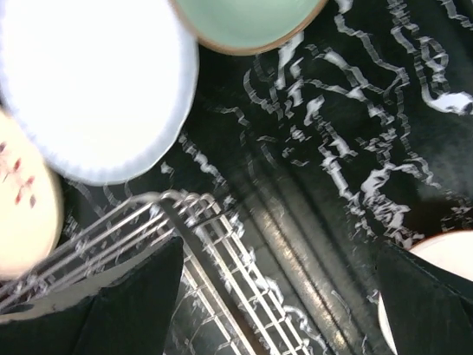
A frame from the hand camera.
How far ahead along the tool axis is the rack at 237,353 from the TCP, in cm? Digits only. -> 2.8
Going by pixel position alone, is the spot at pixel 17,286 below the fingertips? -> Yep.
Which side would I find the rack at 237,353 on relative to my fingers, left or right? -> left
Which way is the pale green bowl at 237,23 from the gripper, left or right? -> left
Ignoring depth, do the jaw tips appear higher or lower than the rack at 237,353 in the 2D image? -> Higher.
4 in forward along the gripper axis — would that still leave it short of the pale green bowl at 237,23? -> Yep.
